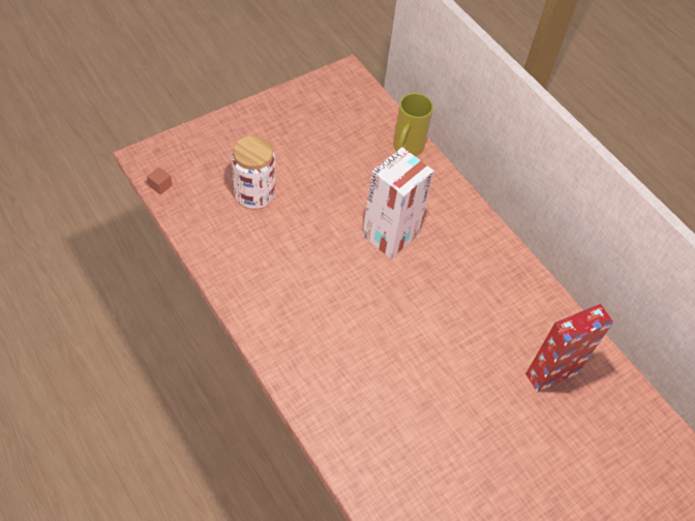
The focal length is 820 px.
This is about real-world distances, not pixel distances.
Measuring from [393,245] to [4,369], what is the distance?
1.250 m

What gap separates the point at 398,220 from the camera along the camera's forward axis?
1414 millimetres

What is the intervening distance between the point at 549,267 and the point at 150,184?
0.827 m

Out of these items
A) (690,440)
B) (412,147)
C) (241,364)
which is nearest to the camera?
(690,440)

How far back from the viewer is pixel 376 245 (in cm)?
152.0

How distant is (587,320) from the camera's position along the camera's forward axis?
49.46 inches

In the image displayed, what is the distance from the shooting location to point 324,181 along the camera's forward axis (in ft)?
5.263

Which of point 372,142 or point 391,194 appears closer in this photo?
point 391,194

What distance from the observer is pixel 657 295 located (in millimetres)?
1467

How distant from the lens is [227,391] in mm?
2186

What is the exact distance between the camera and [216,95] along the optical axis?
9.089ft

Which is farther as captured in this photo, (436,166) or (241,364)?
(241,364)

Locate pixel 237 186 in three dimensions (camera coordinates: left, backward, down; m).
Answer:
(0.203, -1.515, -0.136)

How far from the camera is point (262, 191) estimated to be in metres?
1.513

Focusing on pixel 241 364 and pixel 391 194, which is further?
pixel 241 364

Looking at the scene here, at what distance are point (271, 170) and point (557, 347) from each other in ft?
1.940

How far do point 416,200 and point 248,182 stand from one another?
307 mm

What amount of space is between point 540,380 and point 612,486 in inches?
7.78

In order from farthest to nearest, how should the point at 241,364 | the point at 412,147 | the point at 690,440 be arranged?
the point at 241,364, the point at 412,147, the point at 690,440

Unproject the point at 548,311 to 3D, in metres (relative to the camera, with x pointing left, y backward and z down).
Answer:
(-0.362, -1.476, 0.092)

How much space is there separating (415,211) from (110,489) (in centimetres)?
111.5

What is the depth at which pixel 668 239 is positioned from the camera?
4.530ft

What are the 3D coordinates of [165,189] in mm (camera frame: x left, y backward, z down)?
(344, -1562, -134)
